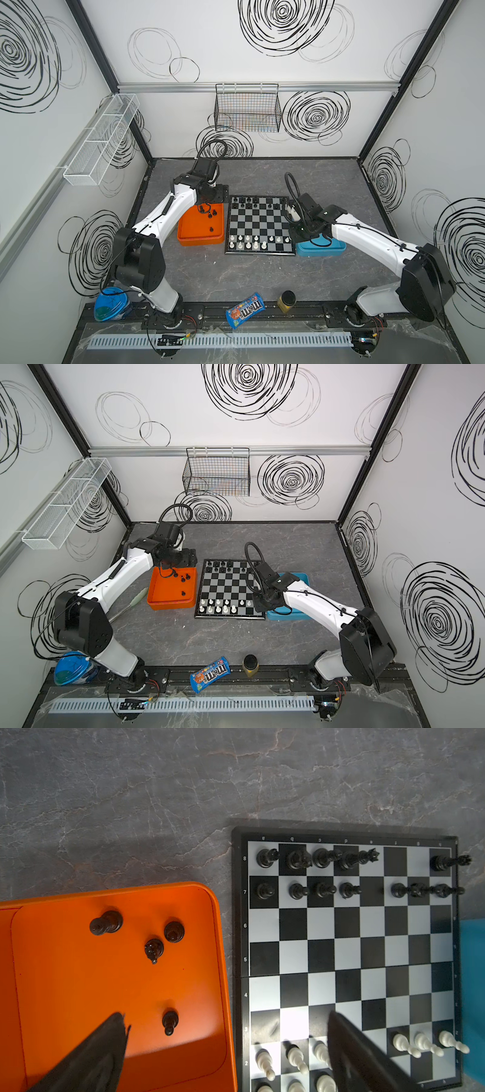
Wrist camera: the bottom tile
the orange tray at column 59, row 985 lateral side relative to the gripper: left
approach-axis distance from the jaw tips to the orange tray at column 59, row 985 (centimeters): 9.8
